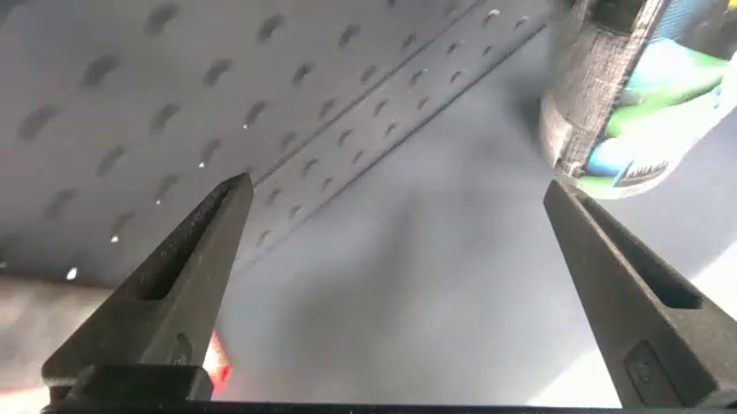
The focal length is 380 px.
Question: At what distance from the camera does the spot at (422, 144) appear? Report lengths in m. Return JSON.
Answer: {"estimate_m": 0.234}

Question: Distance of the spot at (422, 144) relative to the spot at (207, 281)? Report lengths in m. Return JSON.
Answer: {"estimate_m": 0.168}

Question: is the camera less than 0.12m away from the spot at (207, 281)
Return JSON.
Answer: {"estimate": true}

